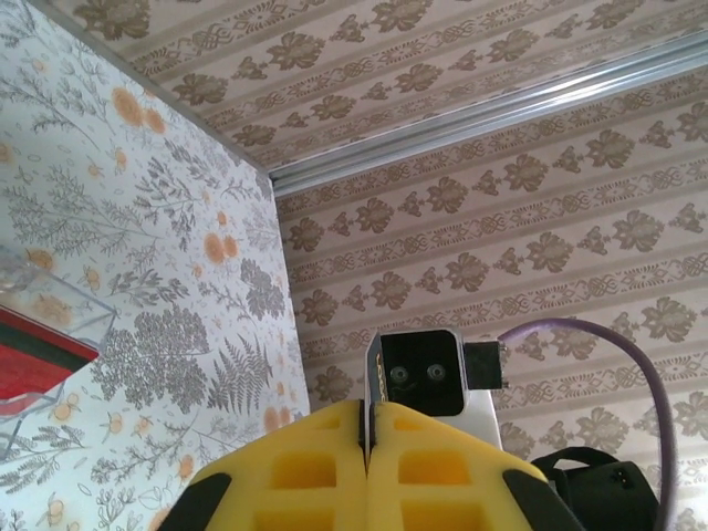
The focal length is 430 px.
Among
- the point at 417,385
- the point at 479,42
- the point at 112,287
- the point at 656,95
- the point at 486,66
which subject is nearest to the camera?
the point at 417,385

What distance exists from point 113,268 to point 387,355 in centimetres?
28.1

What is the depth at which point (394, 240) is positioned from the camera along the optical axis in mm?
769

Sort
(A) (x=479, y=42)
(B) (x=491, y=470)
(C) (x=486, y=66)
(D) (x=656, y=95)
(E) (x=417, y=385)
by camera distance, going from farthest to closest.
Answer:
(D) (x=656, y=95) → (C) (x=486, y=66) → (A) (x=479, y=42) → (E) (x=417, y=385) → (B) (x=491, y=470)

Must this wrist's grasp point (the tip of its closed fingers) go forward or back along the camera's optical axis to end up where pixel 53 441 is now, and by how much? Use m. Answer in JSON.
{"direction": "forward", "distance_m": 0.192}

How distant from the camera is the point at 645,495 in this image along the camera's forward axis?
220 millimetres

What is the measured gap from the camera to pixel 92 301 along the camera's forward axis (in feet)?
1.124

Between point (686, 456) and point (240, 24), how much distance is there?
807mm

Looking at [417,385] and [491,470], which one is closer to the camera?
[491,470]

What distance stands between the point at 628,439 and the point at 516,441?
0.158 m

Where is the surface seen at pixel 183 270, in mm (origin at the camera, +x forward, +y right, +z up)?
(466, -189, -5)

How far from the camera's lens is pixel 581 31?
59.7cm

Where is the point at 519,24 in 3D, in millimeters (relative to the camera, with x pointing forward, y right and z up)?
(558, 211, 316)

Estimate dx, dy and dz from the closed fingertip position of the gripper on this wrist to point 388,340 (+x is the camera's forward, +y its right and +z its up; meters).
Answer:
(0.120, 0.014, -0.002)

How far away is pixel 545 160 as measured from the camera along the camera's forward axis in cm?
71.7

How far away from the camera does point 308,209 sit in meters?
0.828

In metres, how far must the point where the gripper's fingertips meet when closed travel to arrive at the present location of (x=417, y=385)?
0.121

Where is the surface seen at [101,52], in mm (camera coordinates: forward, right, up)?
(435, -262, 218)

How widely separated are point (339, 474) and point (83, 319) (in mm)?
340

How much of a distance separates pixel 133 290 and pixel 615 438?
0.673m

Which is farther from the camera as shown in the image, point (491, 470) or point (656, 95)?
point (656, 95)

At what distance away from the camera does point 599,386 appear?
0.644m

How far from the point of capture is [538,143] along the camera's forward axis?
0.725 meters

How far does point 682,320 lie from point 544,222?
0.240m

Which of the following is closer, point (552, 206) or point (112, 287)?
point (112, 287)

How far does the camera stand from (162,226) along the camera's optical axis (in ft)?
1.474

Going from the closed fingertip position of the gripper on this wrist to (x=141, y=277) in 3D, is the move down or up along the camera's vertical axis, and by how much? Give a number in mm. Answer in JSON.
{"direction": "up", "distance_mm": 24}
